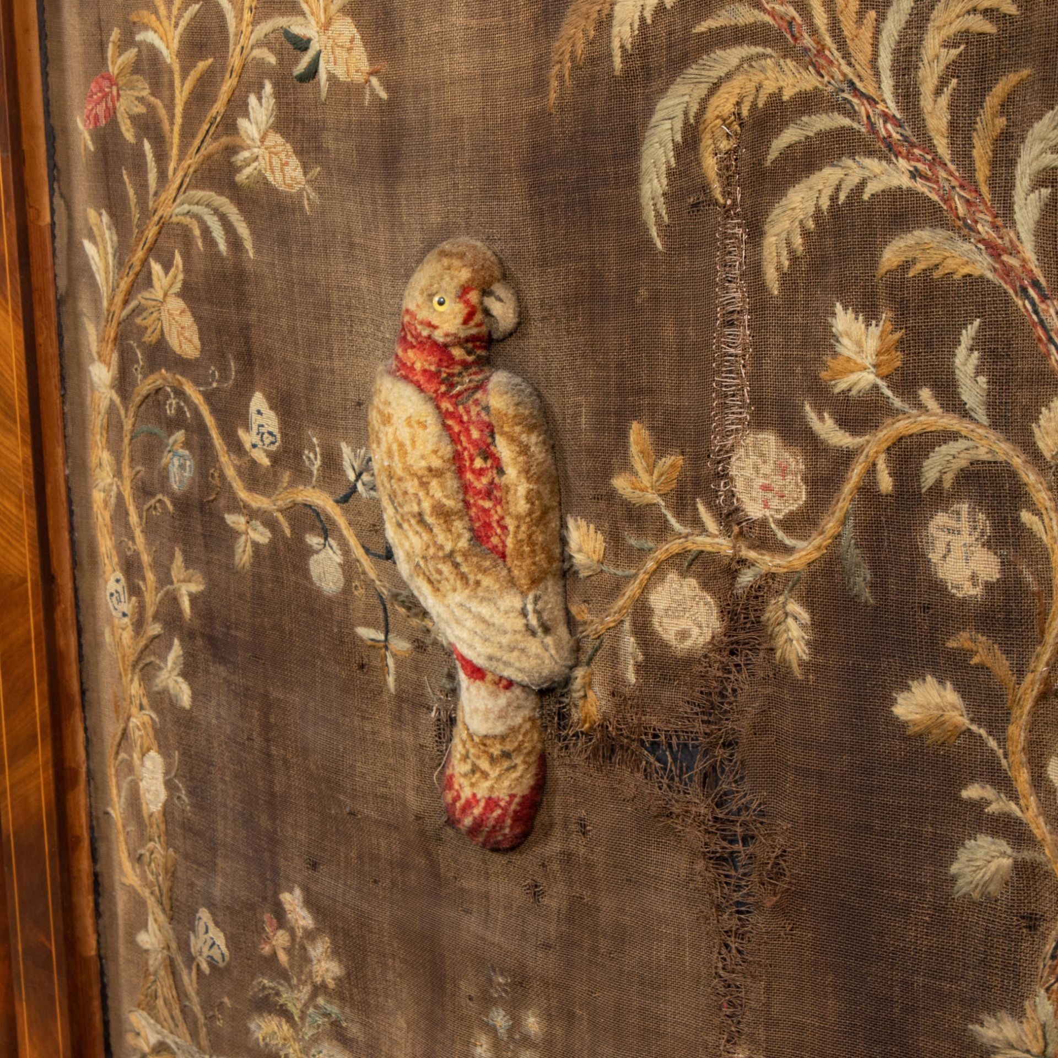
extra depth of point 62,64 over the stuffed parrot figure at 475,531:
0.140 metres
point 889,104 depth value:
0.576 metres
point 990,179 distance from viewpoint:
0.563 metres
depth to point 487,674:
0.686 metres
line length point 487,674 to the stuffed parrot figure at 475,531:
0.055 metres
